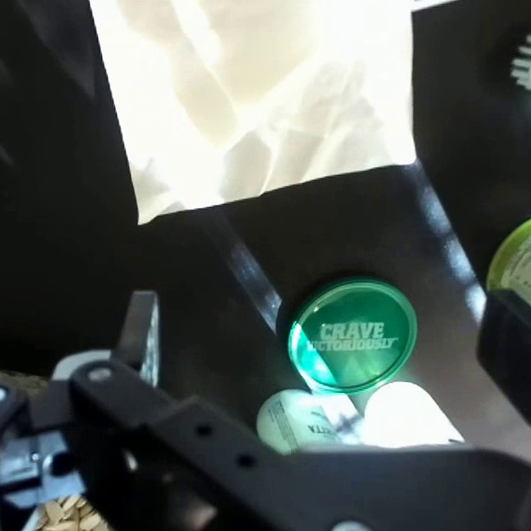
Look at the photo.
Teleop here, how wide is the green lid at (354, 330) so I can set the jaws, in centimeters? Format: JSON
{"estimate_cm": 8.5}
